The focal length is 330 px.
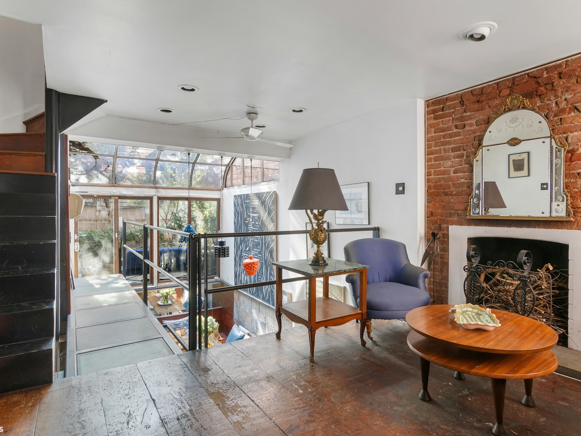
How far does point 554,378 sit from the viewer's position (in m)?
2.10

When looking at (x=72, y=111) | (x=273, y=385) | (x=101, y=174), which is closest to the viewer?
(x=273, y=385)

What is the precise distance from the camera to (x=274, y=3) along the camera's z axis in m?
2.01

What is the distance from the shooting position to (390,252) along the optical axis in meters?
3.27

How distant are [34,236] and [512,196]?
12.7ft

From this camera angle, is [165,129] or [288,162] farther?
[288,162]

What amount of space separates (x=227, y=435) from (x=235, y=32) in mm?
2514

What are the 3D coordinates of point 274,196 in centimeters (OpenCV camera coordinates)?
(-31, -41, 630)

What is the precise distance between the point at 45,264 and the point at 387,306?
250cm

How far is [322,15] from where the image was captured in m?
2.12

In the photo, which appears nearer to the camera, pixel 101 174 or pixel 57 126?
pixel 57 126

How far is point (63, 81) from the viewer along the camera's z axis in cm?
319

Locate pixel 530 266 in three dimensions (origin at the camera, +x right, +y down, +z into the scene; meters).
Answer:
(2.07, 0.42, 2.75)

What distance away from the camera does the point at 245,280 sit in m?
7.57

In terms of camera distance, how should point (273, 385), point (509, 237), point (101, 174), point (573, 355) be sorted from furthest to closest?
point (101, 174) > point (509, 237) > point (573, 355) > point (273, 385)

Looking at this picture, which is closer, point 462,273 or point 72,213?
point 462,273

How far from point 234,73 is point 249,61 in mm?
282

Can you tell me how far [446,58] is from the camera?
8.77 feet

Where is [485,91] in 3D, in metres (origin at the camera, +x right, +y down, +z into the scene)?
(1.94, -1.25, 3.17)

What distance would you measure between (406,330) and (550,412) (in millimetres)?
1310

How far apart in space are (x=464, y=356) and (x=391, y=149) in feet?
8.88

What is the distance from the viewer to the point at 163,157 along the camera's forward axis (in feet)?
24.7

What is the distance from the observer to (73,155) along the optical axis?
6833mm
